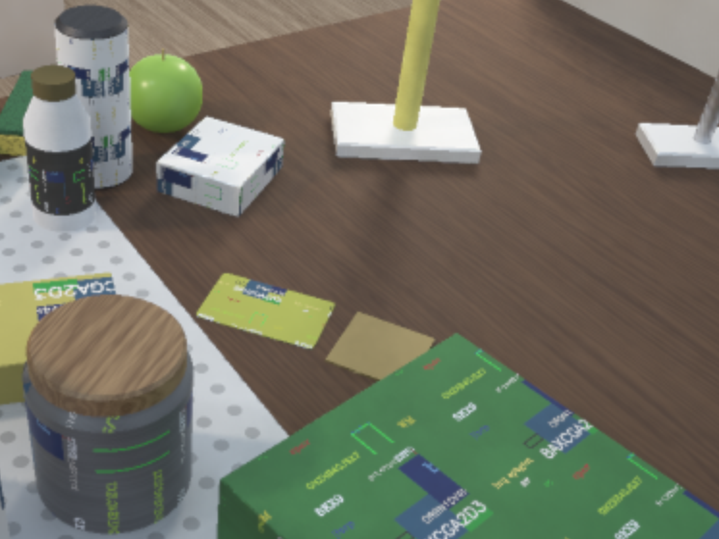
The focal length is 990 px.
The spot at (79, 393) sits 463 millimeters from the camera.
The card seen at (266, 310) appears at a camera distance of 694 millimeters.
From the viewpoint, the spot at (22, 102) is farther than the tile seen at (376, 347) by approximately 159 millimeters.
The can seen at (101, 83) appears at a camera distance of 730 millimeters.
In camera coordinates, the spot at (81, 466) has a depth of 486 millimeters.
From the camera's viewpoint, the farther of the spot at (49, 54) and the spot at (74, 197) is the spot at (49, 54).
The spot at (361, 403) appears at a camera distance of 555 millimeters.
